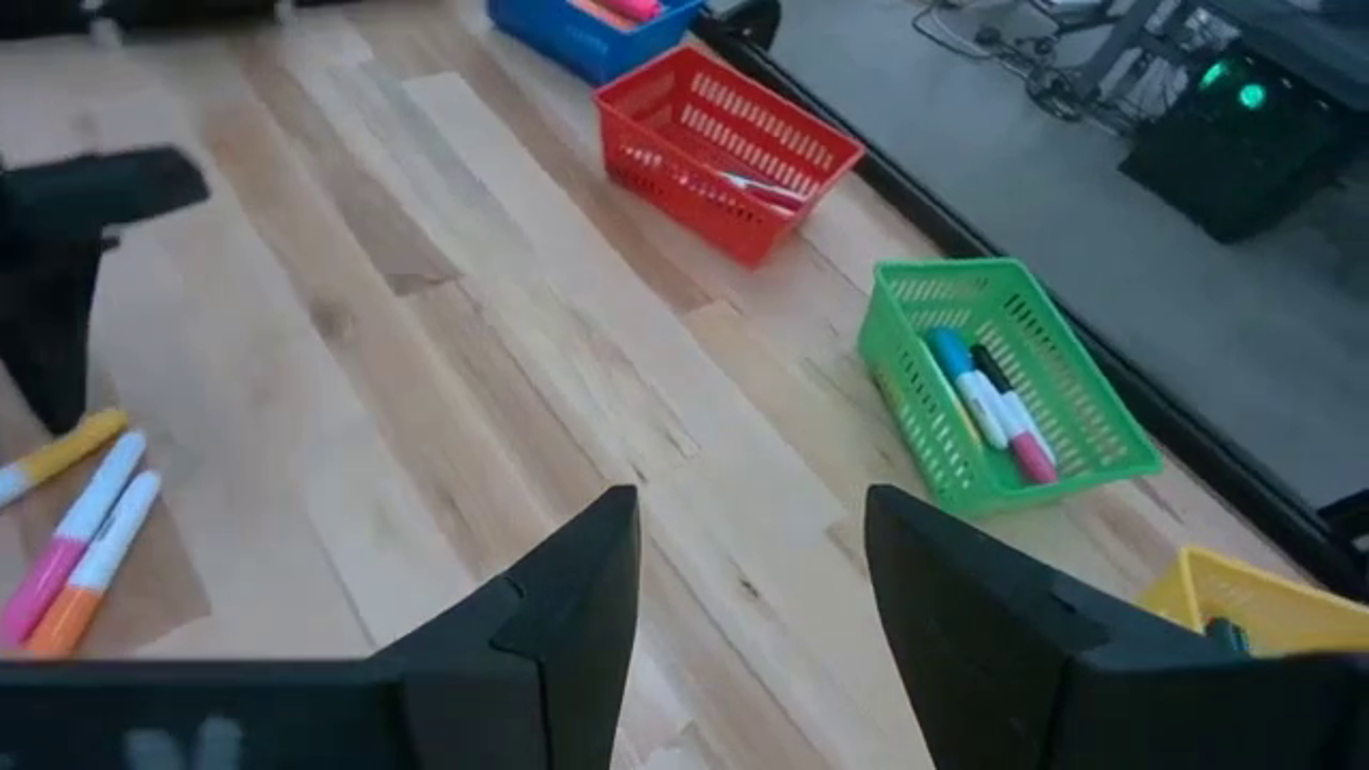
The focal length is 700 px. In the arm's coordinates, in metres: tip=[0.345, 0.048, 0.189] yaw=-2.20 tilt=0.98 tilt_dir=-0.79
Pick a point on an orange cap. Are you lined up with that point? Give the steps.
Orange cap: pixel (54, 640)
Where the gripper would land if it went straight down: (585, 721)
Offset right in the image ≈ -0.192 m
Offset up in the image ≈ 0.017 m
Image right, in the arm's axes = (cos(yaw), sin(yaw)) = (cos(-2.20), sin(-2.20)) = (-0.589, -0.808)
Image up, in the arm's axes = (-sin(yaw), cos(yaw)) = (0.808, -0.589)
Move = offset right × image right + offset up × image up = -0.192 × (-0.589, -0.808) + 0.017 × (0.808, -0.589) = (0.127, 0.145) m
Target = tip + move = (0.345, 0.048) + (0.127, 0.145) = (0.472, 0.193) m
Length of the move = √(0.127² + 0.145²) = 0.193 m
Lined up (within 0.02 m)? 0.193 ≥ 0.02, so no
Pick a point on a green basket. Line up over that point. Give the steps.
Green basket: pixel (972, 296)
Where the gripper would land if it went straight down: (585, 721)
Offset right in the image ≈ 0.221 m
Offset up in the image ≈ 0.252 m
Image right, in the arm's axes = (cos(yaw), sin(yaw)) = (cos(-2.20), sin(-2.20)) = (-0.589, -0.808)
Image up, in the arm's axes = (-sin(yaw), cos(yaw)) = (0.808, -0.589)
Move = offset right × image right + offset up × image up = 0.221 × (-0.589, -0.808) + 0.252 × (0.808, -0.589) = (0.073, -0.327) m
Target = tip + move = (0.345, 0.048) + (0.073, -0.327) = (0.418, -0.279) m
Length of the move = √(0.073² + (-0.327)²) = 0.335 m
Lined up already (within 0.02 m)? 0.335 ≥ 0.02, so no
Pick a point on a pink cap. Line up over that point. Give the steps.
Pink cap: pixel (54, 565)
Where the gripper would land if it went straight down: (585, 721)
Offset right in the image ≈ -0.203 m
Offset up in the image ≈ 0.043 m
Image right, in the arm's axes = (cos(yaw), sin(yaw)) = (cos(-2.20), sin(-2.20)) = (-0.589, -0.808)
Image up, in the arm's axes = (-sin(yaw), cos(yaw)) = (0.808, -0.589)
Move = offset right × image right + offset up × image up = -0.203 × (-0.589, -0.808) + 0.043 × (0.808, -0.589) = (0.154, 0.139) m
Target = tip + move = (0.345, 0.048) + (0.154, 0.139) = (0.499, 0.187) m
Length of the move = √(0.154² + 0.139²) = 0.207 m
Lined up already (within 0.02 m)? 0.207 ≥ 0.02, so no
